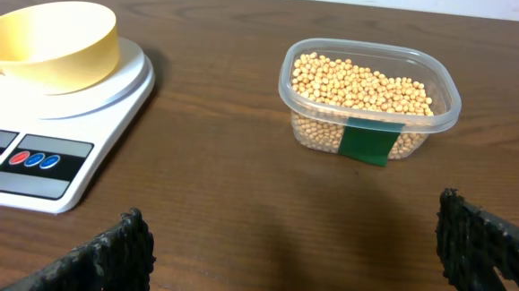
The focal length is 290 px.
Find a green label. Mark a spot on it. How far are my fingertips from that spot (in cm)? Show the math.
Where the fingertips would meet: at (283, 235), depth ~ 9.5 cm
Green label: at (367, 143), depth ~ 26.5 cm
Ahead = object depth - fingertip depth = 26.5 - 9.5 = 17.0 cm
Right of the fingertips ~ 7.6 cm
Down from the fingertips ~ -2.1 cm
Distance = sqrt(ahead**2 + right**2 + down**2) = sqrt(17.0**2 + 7.6**2 + (-2.1)**2) = 18.7 cm
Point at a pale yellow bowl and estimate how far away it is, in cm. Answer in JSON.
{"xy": [58, 35], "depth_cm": 32.4}
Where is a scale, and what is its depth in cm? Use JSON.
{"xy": [63, 129], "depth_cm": 27.0}
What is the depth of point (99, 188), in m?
0.256
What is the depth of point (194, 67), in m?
0.389
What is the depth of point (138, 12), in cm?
49.0
